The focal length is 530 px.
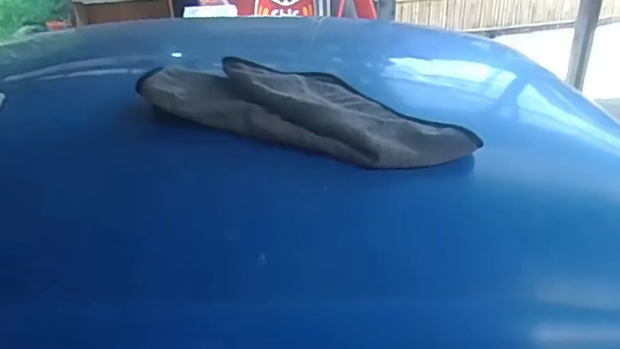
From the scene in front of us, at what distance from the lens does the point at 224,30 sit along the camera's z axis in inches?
34.52

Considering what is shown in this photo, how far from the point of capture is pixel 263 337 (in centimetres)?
77.0

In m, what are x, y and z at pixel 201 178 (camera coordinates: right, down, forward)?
(-0.146, 0.005, 0.711)

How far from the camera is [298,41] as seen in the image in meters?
0.890

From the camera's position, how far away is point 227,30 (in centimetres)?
87.7

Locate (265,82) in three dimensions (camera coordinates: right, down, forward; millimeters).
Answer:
(-48, -99, 572)

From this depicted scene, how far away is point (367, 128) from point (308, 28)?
17.65 inches

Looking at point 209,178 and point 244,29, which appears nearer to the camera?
point 209,178

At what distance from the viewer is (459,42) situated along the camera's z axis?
0.901 meters

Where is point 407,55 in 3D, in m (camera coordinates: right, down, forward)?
(0.166, -0.203, 0.900)

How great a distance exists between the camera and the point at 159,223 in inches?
25.58

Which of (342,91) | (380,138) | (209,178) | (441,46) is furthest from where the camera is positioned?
(441,46)

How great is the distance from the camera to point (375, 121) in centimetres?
53.8

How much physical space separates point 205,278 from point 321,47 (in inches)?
16.92

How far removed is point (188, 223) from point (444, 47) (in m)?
0.523

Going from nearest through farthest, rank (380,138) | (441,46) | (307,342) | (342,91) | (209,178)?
(380,138) < (342,91) < (209,178) < (307,342) < (441,46)

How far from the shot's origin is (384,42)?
91.2 cm

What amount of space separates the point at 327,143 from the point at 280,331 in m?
0.374

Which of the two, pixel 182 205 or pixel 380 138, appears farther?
pixel 182 205

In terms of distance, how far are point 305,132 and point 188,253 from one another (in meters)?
0.258

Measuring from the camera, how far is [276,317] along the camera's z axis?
794 mm

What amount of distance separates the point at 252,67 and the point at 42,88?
265mm

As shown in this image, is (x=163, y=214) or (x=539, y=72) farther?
(x=539, y=72)
